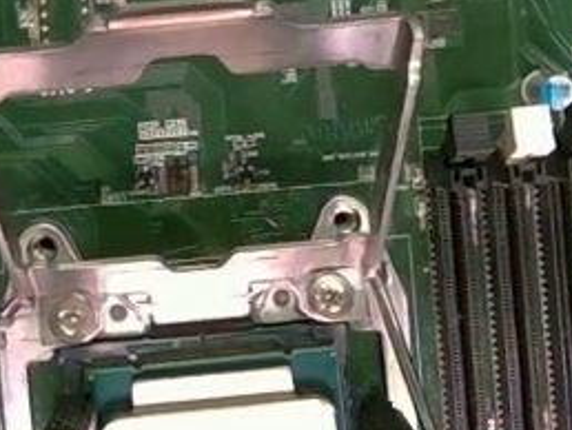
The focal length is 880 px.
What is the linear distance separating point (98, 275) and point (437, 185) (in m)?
0.064

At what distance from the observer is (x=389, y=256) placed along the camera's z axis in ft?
0.549

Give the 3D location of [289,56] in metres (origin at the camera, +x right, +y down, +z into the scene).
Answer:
(0.001, -0.029, 0.162)

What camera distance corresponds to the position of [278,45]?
0.160 metres

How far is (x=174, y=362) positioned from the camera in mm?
159

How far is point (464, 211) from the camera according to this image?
16.6 cm

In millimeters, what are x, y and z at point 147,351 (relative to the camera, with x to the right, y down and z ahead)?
(-25, 24, 160)

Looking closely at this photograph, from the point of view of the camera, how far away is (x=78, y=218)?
0.526 feet

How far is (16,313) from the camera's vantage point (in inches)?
6.24

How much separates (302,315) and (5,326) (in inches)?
2.13

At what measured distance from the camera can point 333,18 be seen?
16.1 cm

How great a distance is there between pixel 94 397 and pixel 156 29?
0.066 metres

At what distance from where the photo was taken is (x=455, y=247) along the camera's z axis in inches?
6.59

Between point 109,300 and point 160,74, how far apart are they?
0.138 ft

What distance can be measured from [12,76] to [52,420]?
0.201 feet

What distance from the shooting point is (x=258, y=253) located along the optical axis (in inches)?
6.28

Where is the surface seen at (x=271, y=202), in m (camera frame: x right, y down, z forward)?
(-0.003, -0.002, 0.165)

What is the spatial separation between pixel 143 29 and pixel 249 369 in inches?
2.47
